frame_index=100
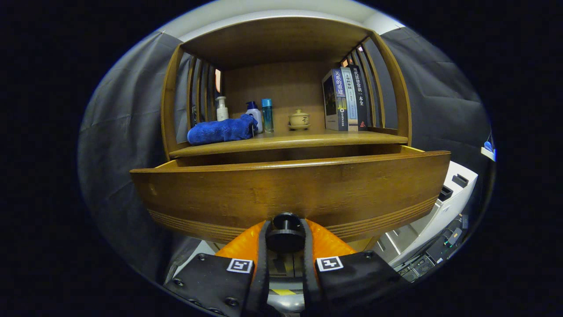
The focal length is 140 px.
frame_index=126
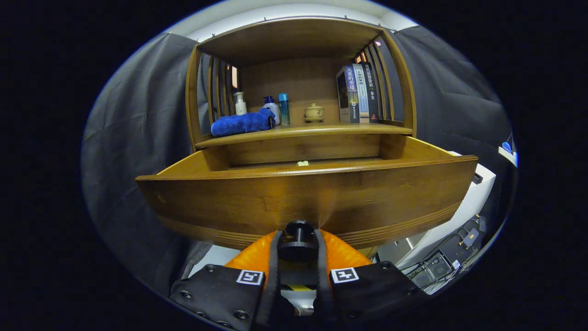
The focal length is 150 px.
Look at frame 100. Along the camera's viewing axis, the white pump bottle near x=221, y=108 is 47.2 cm out.
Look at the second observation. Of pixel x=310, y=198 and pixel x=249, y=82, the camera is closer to pixel x=310, y=198.
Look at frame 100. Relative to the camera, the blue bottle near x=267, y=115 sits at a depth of 49.7 cm.
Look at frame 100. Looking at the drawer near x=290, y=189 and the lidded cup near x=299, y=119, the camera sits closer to the drawer.
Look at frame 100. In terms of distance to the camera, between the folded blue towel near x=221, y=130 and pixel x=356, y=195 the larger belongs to the folded blue towel near x=221, y=130.
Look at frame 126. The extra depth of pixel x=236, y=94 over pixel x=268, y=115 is 11.0 cm.
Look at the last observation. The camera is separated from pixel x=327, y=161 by 44.2 cm.
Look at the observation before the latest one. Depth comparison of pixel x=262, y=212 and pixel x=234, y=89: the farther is pixel x=234, y=89.
